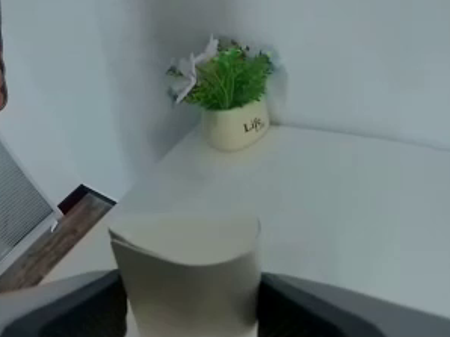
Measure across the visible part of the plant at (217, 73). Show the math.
Actual size ≈ 14.3 cm
Edges: (172, 64), (265, 84)
Size in the image = √((265 − 172)² + (84 − 64)²) = 95 px
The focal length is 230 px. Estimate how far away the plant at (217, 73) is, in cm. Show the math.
Distance from the camera = focal length × actual size ÷ size in the image = 230 × 14.3 ÷ 95 = 34.6 cm
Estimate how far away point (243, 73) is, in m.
0.329
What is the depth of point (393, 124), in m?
0.313
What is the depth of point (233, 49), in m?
0.307
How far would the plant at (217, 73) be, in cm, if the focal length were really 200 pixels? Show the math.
Distance from the camera = focal length × actual size ÷ size in the image = 200 × 14.3 ÷ 95 = 30.1 cm
